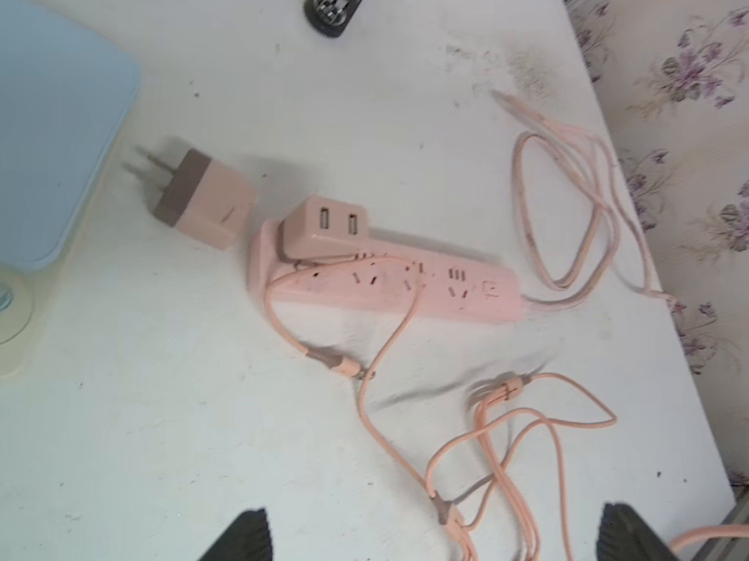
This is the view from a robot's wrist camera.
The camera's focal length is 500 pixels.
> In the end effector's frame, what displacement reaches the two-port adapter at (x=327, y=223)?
The gripper should go 6.4 cm left, 2.6 cm down and 19.7 cm forward.
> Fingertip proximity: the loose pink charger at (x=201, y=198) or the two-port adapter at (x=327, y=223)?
That's the two-port adapter.
